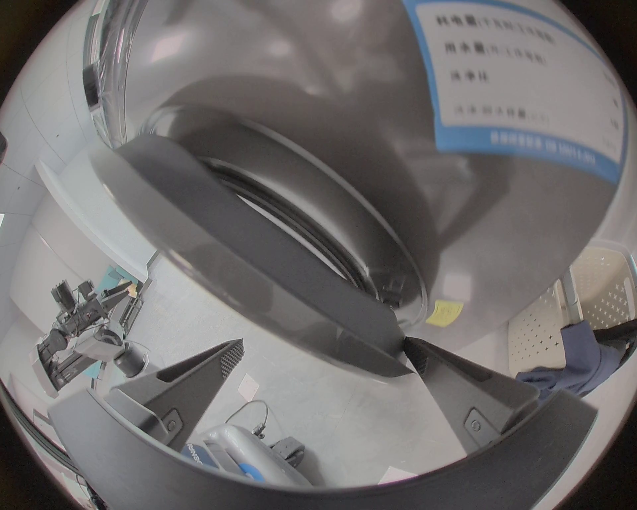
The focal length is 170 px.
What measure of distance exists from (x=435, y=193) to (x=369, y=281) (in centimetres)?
9.4

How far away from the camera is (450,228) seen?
5.5 cm

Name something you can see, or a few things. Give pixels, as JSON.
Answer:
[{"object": "laundry basket", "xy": [601, 285]}]

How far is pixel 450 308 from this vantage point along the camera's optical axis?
0.326 ft

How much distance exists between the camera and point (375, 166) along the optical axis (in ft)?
0.17

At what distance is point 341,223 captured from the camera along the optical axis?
0.288ft

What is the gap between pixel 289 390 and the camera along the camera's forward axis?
0.54m

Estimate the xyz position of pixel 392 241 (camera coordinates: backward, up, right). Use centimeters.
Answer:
(-7.9, 0.6, 3.5)

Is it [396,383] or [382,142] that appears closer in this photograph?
[382,142]

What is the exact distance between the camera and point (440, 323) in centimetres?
12.7

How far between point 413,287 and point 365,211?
64 mm

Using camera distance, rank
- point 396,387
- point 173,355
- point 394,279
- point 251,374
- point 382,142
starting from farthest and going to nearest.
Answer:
point 173,355 → point 251,374 → point 396,387 → point 394,279 → point 382,142

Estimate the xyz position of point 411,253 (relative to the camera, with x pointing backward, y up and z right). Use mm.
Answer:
(-78, 1, 45)

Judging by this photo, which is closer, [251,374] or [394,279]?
[394,279]

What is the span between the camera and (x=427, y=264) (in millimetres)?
77

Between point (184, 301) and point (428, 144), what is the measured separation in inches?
67.93

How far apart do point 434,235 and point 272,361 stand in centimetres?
76.5

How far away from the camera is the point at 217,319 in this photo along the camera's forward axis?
36.35 inches
